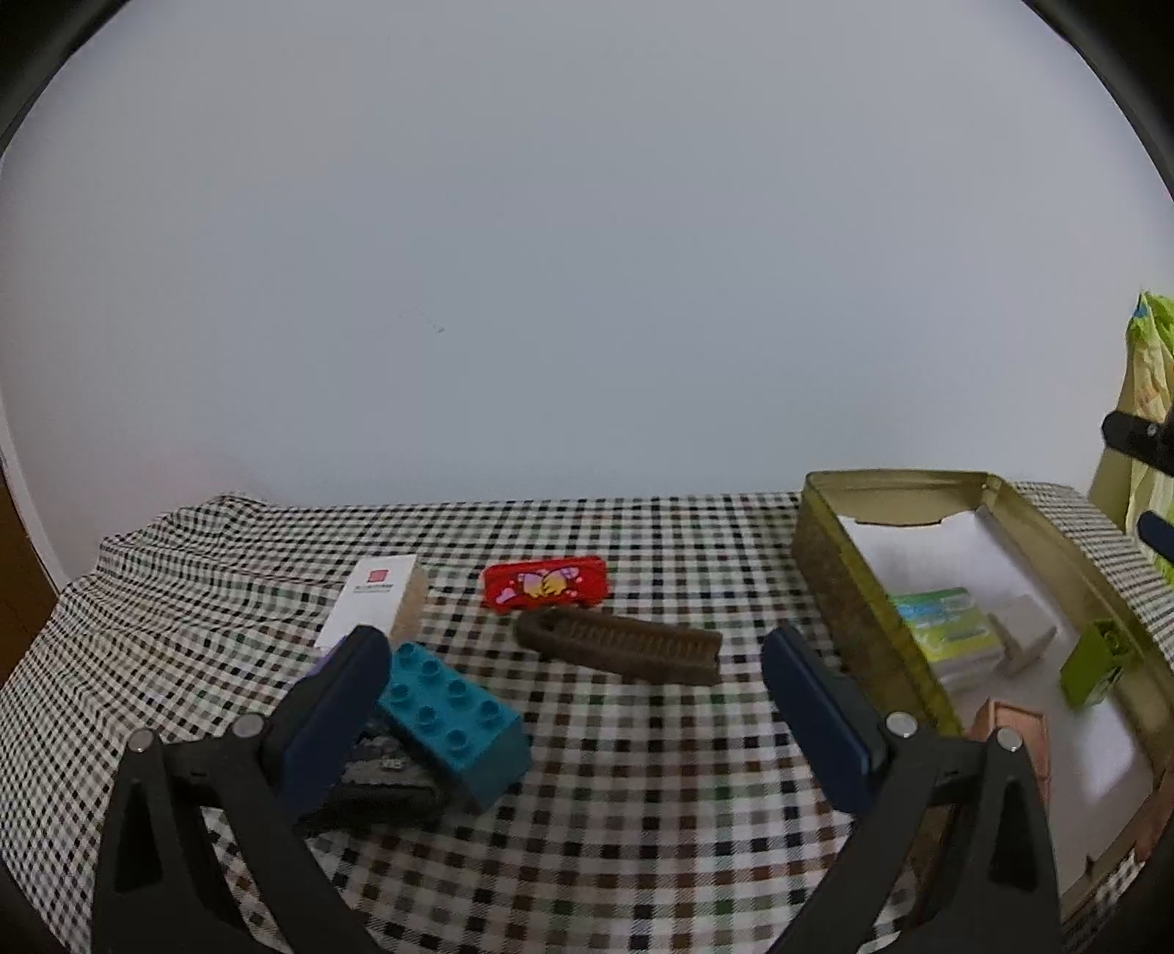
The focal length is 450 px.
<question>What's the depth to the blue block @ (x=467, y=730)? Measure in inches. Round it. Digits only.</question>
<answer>5</answer>
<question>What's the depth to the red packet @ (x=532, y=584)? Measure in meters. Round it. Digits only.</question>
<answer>0.22</answer>
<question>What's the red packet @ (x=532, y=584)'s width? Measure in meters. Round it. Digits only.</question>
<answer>0.02</answer>
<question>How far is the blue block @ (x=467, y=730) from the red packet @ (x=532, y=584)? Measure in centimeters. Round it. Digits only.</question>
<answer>10</answer>
